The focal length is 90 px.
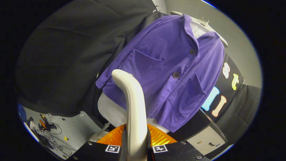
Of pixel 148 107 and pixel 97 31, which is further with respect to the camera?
pixel 97 31

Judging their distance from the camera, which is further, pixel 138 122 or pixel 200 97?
pixel 200 97

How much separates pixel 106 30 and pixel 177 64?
27.92 inches

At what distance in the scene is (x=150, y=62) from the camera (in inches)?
10.17

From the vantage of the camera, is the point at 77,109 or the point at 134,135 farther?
the point at 77,109

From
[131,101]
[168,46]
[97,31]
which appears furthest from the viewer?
[97,31]

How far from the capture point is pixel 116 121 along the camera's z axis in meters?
0.263

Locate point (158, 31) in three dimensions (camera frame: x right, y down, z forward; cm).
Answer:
(5.9, -20.6, 26.1)

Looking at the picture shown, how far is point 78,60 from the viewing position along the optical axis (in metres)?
0.545

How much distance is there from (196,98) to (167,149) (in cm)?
22.8

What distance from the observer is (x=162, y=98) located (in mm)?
206

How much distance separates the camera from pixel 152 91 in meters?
0.239

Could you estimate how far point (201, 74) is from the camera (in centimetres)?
23.0

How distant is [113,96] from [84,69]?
0.584 m

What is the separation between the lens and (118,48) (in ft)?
2.488

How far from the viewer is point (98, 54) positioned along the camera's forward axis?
65.9cm

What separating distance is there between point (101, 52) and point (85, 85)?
1.275 ft

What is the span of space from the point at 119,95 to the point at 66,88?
686 mm

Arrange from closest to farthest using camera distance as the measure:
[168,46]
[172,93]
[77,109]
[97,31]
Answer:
[172,93] → [168,46] → [97,31] → [77,109]

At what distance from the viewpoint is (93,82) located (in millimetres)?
738

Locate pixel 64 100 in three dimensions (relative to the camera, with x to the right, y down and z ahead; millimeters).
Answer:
(-769, 204, 554)

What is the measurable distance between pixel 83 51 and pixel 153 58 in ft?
2.053

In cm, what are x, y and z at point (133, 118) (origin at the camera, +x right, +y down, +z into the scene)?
(-1.3, 5.9, 10.5)
